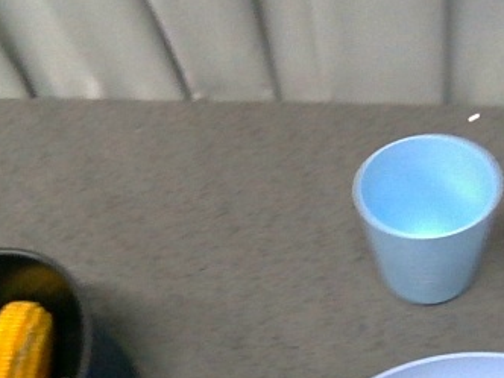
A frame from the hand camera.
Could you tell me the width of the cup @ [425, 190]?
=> approx. 74mm
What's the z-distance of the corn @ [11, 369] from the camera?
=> approx. 370mm
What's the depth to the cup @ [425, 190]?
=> approx. 370mm
